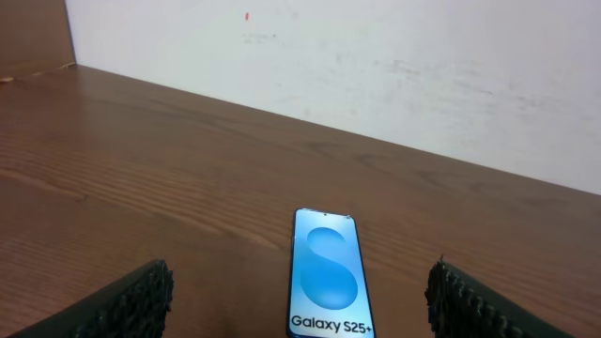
how much further forward from the jaw tips to the phone seen at (x=327, y=273)
Report lengths in cm. No need to be exact.
15

Before grasping the phone seen at (x=327, y=273), should you move the gripper right?
Yes

